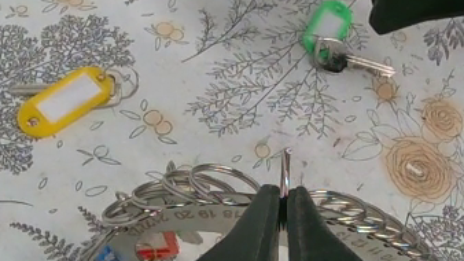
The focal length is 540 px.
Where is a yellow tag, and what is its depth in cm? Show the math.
Position in the image: (45, 114)
Edges: (22, 128), (108, 75)
Size in the image = sqrt((108 - 22)^2 + (128 - 75)^2) = 101 px
True size ≈ 4.8 cm
Depth = focal length * true size / size in the image = 540 * 4.8 / 101 = 25.7 cm
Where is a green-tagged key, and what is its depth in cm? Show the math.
Position in the image: (332, 19)
Edges: (310, 19), (344, 38)
Size in the image = sqrt((344 - 310)^2 + (38 - 19)^2) = 39 px
True size ≈ 2.4 cm
Depth = focal length * true size / size in the image = 540 * 2.4 / 39 = 33.2 cm
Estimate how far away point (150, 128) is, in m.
0.27
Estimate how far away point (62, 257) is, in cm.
22.6
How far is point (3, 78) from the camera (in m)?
0.26
